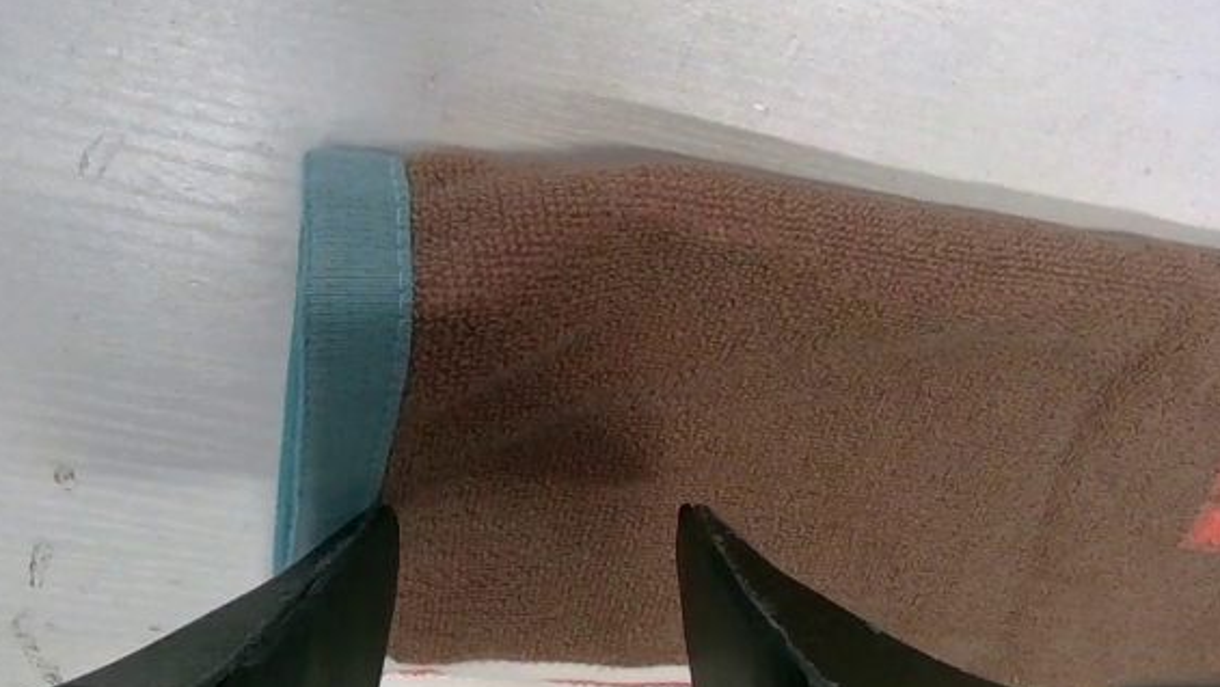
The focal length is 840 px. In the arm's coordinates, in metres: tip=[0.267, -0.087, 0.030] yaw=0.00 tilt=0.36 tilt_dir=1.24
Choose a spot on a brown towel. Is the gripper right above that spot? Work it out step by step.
Brown towel: pixel (972, 418)
Going straight down, the gripper lands at: (535, 482)
Offset right in the picture ~ 0.088 m
Offset up in the picture ~ 0.005 m
Picture right, in the arm's axes = (cos(yaw), sin(yaw)) = (cos(0.00), sin(0.00)) = (1.000, 0.000)
Picture up, in the arm's axes = (-sin(yaw), cos(yaw)) = (0.000, 1.000)
Move = offset right * picture right + offset up * picture up = 0.088 * (1.000, 0.000) + 0.005 * (0.000, 1.000) = (0.088, 0.005) m
Goal = tip + move = (0.267, -0.087) + (0.088, 0.005) = (0.355, -0.082) m
Length of the move = sqrt(0.088**2 + 0.005**2) = 0.088 m
Lined up (within 0.02 m)? 0.088 >= 0.02, so no
